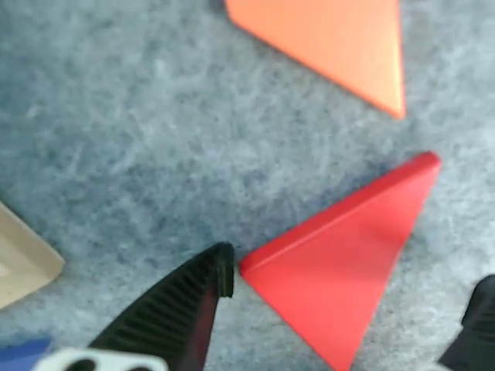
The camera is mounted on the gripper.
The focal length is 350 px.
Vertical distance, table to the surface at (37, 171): 0.0 cm
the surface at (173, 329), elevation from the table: 3.5 cm
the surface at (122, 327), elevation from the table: 3.6 cm
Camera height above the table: 9.2 cm
